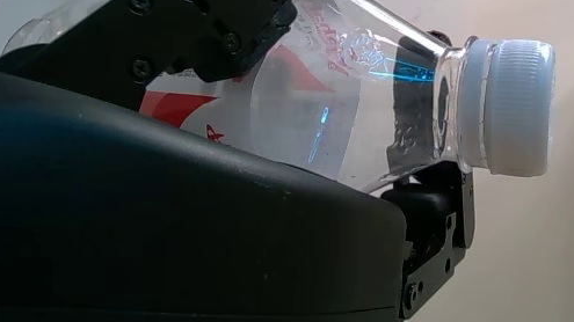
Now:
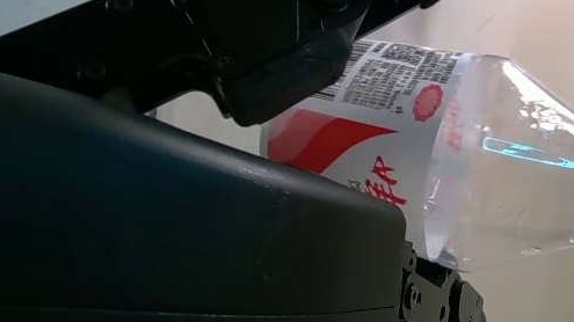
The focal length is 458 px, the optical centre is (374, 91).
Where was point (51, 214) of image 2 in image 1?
on the gripper
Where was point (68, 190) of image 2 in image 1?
on the gripper
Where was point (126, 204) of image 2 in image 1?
on the gripper
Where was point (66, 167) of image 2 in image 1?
on the gripper
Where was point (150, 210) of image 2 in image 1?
on the gripper
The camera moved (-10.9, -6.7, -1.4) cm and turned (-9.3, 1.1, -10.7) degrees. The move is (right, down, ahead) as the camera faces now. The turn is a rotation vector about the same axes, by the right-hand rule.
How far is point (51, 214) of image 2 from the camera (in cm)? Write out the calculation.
Same point in image 1: it moves with the camera, so can't triangulate
Depth ≈ 4.7 cm
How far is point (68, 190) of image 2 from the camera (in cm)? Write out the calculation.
Same point in image 1: it moves with the camera, so can't triangulate
Depth ≈ 4.8 cm
